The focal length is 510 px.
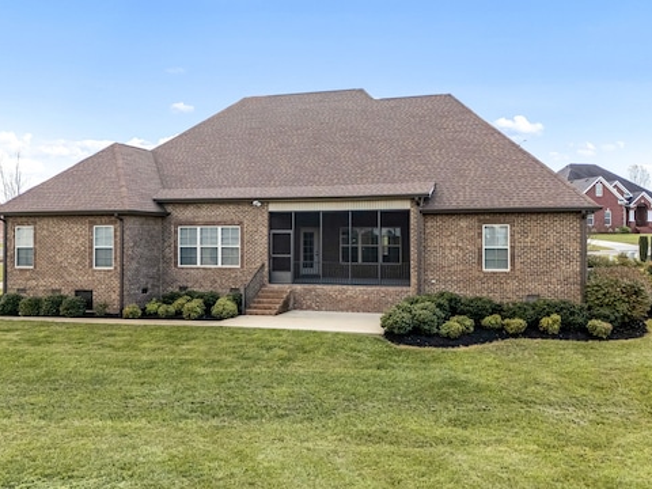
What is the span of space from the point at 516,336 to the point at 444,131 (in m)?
9.21

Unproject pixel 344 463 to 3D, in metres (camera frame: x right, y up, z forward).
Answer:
(0.25, -2.99, 6.90)

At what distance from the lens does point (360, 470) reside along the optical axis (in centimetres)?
672

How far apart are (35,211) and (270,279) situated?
28.6 feet

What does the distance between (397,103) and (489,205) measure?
750cm

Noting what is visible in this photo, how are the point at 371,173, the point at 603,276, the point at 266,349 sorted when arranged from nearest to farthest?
the point at 266,349 → the point at 603,276 → the point at 371,173

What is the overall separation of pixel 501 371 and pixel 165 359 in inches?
308

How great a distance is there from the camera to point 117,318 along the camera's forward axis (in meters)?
16.9

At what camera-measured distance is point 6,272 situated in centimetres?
1837

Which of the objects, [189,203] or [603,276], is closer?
[603,276]

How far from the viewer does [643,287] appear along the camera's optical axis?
47.9 ft

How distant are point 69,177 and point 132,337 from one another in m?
8.43

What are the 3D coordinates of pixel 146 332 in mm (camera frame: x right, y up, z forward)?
(-5349, -2600, 14904)

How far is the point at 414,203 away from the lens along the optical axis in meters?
16.9

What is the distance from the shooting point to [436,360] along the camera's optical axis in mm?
11817

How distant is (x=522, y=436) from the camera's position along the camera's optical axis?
7.96 metres

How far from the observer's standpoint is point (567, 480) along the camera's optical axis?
21.5ft

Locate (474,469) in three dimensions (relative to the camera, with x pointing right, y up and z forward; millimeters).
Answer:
(1973, -2988, 6781)

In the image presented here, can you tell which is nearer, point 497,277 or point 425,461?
point 425,461

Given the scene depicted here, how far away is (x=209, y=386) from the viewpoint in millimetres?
10359

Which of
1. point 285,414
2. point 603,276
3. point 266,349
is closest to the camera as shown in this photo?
point 285,414

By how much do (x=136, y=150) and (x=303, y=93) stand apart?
309 inches

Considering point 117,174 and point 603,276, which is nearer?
point 603,276
